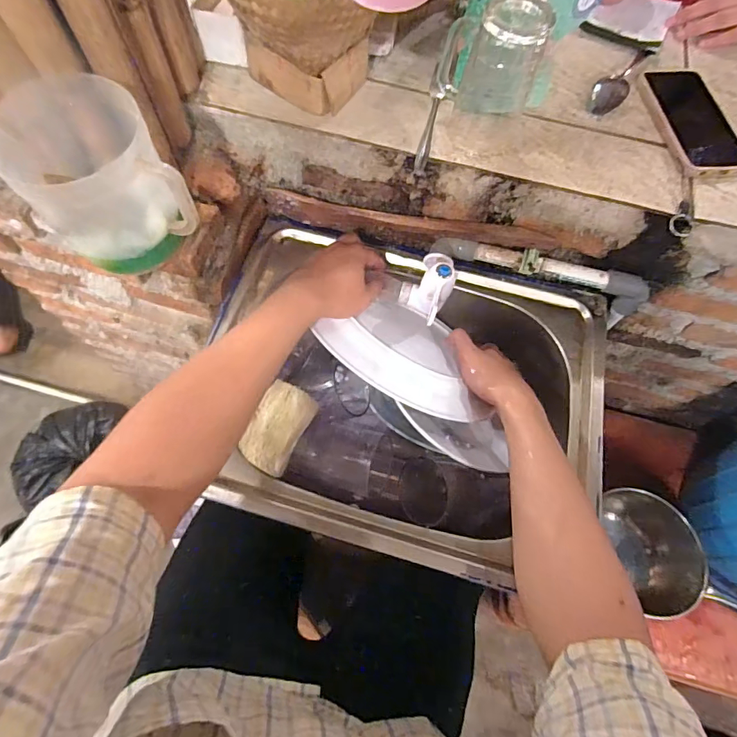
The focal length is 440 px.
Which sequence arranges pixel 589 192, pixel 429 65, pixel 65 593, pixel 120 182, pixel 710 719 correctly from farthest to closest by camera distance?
pixel 710 719 > pixel 429 65 > pixel 589 192 > pixel 120 182 > pixel 65 593

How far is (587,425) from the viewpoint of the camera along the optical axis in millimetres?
549

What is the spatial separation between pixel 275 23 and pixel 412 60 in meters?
0.227

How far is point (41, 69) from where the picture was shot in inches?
14.36

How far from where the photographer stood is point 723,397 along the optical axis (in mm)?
782

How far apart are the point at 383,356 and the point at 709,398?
0.631m

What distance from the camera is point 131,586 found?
0.290 m

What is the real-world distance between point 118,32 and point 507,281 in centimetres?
51.2

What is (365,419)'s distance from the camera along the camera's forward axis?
56.3cm

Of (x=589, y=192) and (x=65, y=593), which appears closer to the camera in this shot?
(x=65, y=593)

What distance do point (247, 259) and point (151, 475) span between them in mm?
361

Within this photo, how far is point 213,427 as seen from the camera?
1.256ft

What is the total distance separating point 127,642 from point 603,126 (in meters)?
0.665

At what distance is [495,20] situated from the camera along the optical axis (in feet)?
1.307

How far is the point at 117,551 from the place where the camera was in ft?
0.957

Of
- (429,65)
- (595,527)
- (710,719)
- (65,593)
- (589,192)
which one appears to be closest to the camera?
(65,593)

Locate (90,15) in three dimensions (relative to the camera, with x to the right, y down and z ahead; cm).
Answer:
(-23.3, -29.7, 34.7)

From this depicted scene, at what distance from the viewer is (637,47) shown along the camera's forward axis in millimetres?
567

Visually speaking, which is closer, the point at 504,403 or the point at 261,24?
the point at 261,24

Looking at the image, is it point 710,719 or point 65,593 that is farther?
point 710,719

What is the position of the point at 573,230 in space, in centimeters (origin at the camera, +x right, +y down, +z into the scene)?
(24.4, -16.7, 53.3)

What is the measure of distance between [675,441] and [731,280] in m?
0.431

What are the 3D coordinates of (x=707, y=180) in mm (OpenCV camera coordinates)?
(370, -208, 493)
